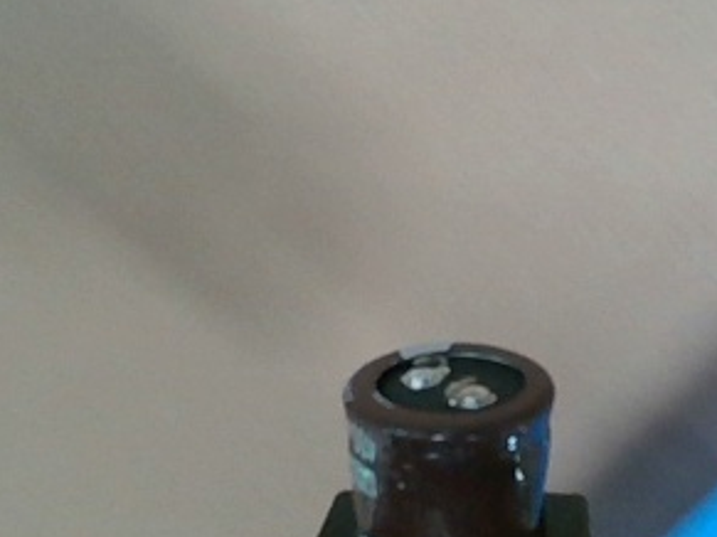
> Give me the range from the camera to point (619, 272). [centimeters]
24.5
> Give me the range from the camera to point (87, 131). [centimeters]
25.2
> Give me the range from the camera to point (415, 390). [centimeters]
13.6
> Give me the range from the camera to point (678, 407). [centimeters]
25.5
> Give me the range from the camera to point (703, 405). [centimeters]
25.3
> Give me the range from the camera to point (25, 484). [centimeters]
28.6
